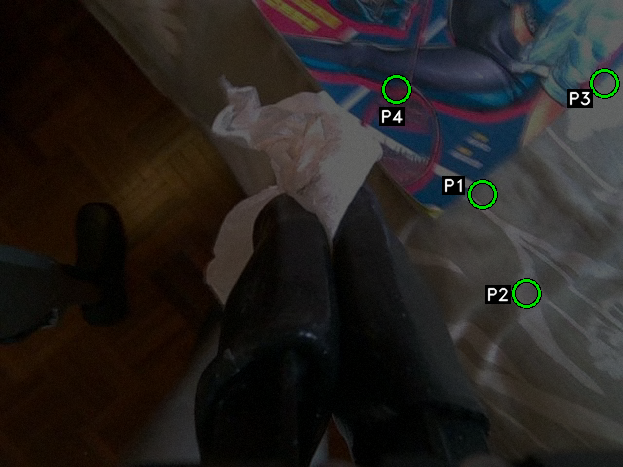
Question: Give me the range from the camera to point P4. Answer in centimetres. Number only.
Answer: 19.9

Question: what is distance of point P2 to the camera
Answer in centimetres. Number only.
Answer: 22.5

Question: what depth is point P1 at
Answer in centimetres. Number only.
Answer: 21.0

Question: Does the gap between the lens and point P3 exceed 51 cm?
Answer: No.

